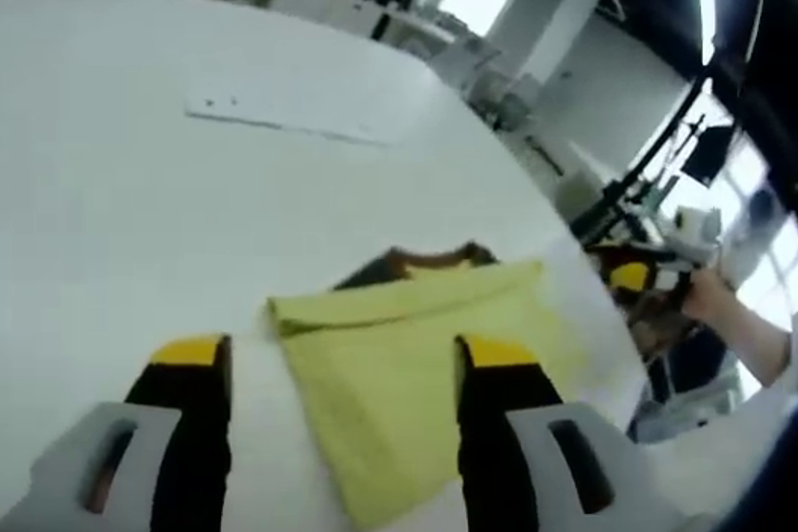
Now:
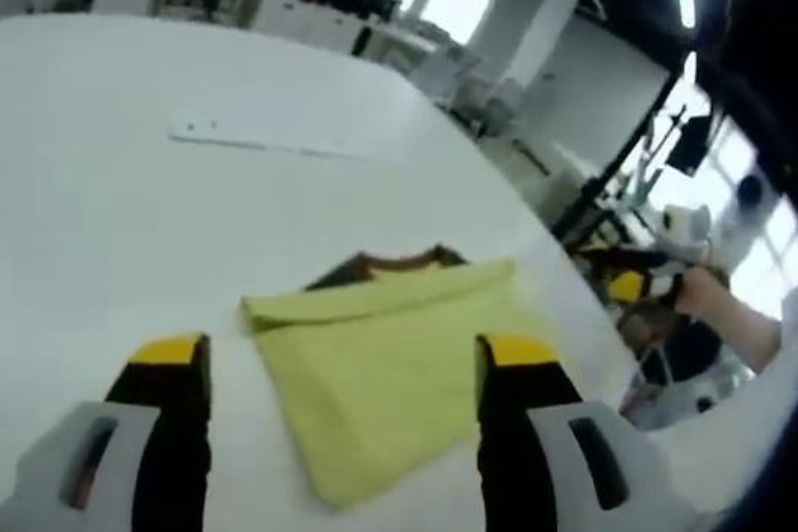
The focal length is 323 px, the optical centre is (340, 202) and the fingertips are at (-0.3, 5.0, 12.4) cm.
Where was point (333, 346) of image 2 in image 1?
[364, 350]
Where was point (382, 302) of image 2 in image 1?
[414, 303]
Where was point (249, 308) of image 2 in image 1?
[276, 310]
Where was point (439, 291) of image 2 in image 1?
[474, 292]
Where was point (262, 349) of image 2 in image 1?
[288, 352]
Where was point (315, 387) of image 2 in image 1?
[345, 394]
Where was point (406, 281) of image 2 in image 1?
[439, 279]
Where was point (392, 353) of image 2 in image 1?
[427, 359]
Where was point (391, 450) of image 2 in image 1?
[425, 463]
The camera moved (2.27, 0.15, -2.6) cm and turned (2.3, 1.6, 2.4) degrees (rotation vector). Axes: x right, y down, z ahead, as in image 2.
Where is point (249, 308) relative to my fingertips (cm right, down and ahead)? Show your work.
Same point in image 1: (276, 310)
Lens distortion: too large to triangulate
Estimated depth ~ 23.4 cm
Right of the camera ~ -7.1 cm
Down from the camera ~ 8.2 cm
Offset = (right, down, depth) - fingertips = (-7.1, 8.2, 23.4) - (-0.3, 5.0, 12.4) = (-6.8, 3.2, 11.0) cm
Would closing now pinch that exact spot? no
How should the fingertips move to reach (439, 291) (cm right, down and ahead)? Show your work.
Same point in image 1: (474, 292)
Lens distortion: too large to triangulate
Estimated depth ~ 33.9 cm
Right of the camera ~ 11.1 cm
Down from the camera ~ 9.9 cm
Offset = (right, down, depth) - fingertips = (11.1, 9.9, 33.9) - (-0.3, 5.0, 12.4) = (11.4, 4.9, 21.5) cm
Would closing now pinch that exact spot? no
